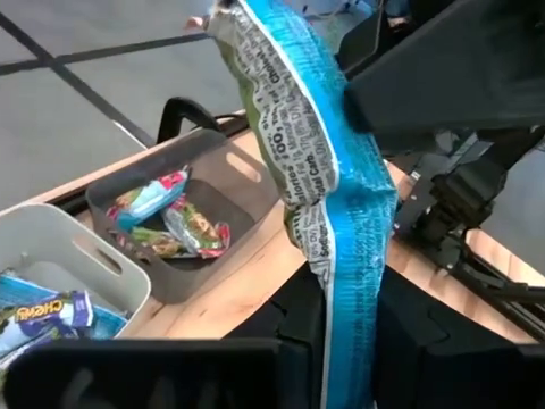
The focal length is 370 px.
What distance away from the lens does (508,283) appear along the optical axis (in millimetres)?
560

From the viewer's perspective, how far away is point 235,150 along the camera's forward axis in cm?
50.0

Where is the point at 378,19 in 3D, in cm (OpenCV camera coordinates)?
(4.1, -7.1, 13.8)

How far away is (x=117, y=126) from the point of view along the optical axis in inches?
71.31

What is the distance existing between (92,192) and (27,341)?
0.141 m

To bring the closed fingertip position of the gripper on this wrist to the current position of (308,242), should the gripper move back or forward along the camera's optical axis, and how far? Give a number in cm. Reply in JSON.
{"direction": "back", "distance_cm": 2.4}

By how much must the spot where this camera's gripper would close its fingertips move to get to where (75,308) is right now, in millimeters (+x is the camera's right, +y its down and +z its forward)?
(-183, 66, 211)

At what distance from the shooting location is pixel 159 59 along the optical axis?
2325 millimetres

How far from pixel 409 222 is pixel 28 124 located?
1661 millimetres

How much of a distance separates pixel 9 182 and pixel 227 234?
4.334 feet

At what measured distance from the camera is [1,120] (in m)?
1.607

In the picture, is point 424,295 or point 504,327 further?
point 504,327

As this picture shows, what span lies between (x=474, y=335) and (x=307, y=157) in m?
0.049

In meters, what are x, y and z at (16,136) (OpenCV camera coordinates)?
(-1.018, -0.270, 1.576)

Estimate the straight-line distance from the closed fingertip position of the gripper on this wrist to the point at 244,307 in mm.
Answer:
343

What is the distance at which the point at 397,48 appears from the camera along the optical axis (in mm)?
84

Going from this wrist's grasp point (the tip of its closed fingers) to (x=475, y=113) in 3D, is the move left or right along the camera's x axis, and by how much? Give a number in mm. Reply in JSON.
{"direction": "right", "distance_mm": 29}

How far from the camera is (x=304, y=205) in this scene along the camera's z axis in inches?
3.37

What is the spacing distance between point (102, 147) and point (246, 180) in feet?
4.572

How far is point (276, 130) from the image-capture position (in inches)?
3.39

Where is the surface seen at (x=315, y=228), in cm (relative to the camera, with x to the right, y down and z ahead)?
(1.0, 0.6, 8.3)

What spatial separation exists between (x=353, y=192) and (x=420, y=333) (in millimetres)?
33

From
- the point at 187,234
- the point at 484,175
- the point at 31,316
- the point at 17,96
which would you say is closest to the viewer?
the point at 31,316

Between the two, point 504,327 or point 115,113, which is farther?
point 115,113

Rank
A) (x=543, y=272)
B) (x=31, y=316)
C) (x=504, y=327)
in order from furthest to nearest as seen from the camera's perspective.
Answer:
(x=543, y=272) > (x=504, y=327) > (x=31, y=316)

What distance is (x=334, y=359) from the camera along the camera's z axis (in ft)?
0.254
